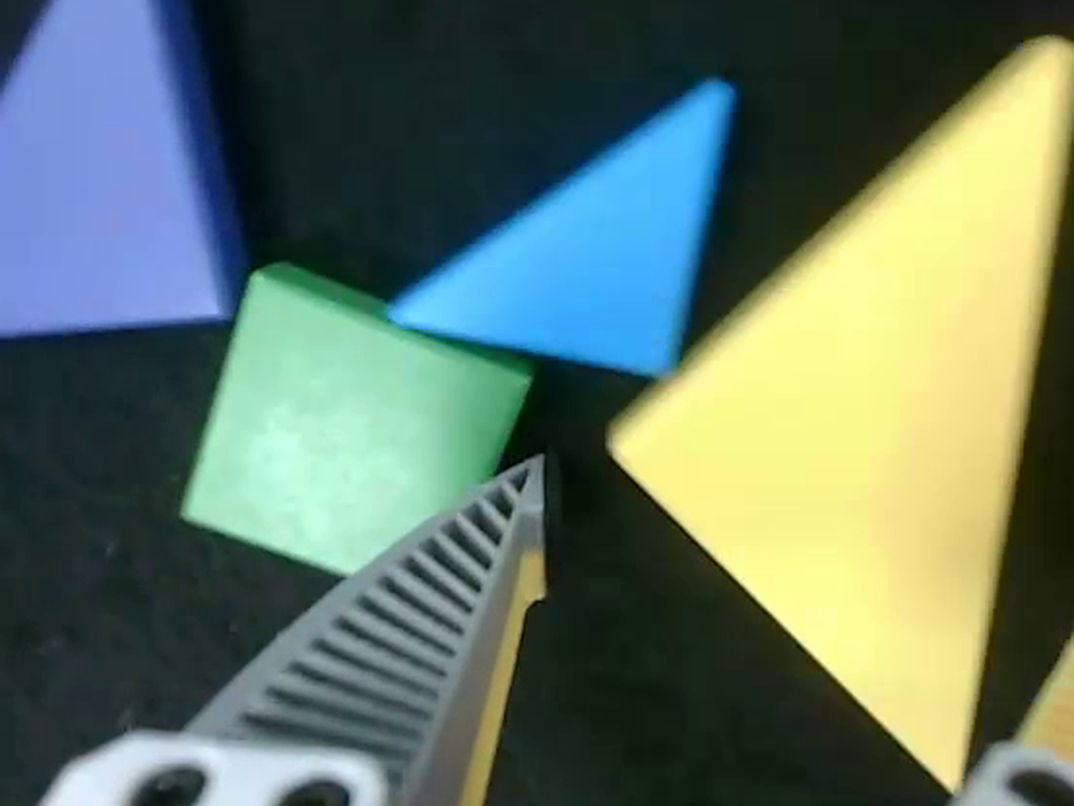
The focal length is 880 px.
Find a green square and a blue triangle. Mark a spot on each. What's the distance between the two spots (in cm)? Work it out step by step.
Green square: at (340, 421), depth ~ 10.5 cm
Blue triangle: at (584, 254), depth ~ 10.0 cm
Gap across the image ~ 3.5 cm
Depth gap = 10.5 - 10.0 = 0.5 cm
Total distance = sqrt(gap across the image**2 + depth gap**2) = sqrt(3.5**2 + 0.5**2) = 3.5 cm
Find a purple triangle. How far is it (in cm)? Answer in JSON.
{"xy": [99, 150], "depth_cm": 9.9}
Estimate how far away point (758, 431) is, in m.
0.107
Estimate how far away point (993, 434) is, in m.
0.107
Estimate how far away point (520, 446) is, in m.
0.115
